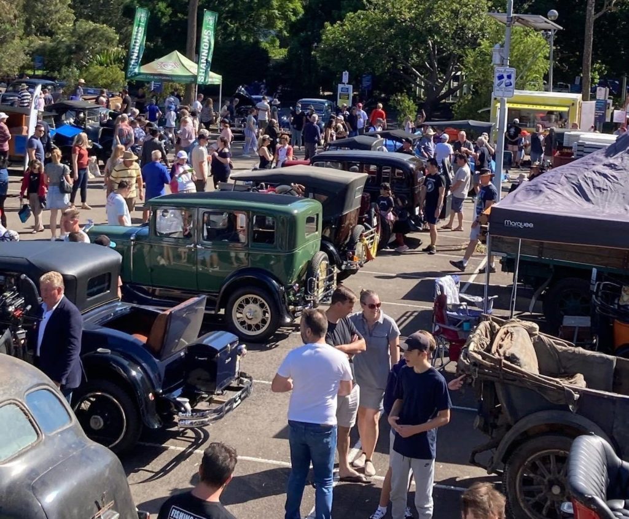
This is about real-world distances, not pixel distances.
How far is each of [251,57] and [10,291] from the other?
44019mm

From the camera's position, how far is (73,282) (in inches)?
316

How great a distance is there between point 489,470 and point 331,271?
570cm

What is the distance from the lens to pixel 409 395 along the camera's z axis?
6254 mm

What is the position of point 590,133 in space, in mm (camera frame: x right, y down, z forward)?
(6939, -3165, 22188)

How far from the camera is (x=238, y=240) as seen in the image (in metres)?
11.0

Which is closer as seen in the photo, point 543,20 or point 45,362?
point 45,362

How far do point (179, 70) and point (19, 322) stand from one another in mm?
23393

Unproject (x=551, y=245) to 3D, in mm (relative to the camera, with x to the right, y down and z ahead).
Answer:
(3118, -186, 11625)

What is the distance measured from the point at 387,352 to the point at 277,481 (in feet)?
4.81

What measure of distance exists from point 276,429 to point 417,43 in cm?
3444

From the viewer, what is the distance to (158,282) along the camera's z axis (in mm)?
11430

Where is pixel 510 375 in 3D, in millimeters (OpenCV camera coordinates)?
(1488, 880, 6691)

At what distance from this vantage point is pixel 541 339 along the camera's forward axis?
7.85m

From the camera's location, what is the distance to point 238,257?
434 inches

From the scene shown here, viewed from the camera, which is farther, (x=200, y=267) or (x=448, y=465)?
(x=200, y=267)

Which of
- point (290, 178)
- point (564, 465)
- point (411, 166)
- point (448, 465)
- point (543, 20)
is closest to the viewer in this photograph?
point (564, 465)

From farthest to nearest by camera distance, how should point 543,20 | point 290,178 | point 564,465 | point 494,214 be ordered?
point 543,20, point 290,178, point 494,214, point 564,465

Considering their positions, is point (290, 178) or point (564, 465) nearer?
point (564, 465)

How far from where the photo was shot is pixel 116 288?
8750 millimetres

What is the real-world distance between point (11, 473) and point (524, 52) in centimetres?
3263

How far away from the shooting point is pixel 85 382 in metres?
7.58

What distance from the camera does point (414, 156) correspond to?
18.0m
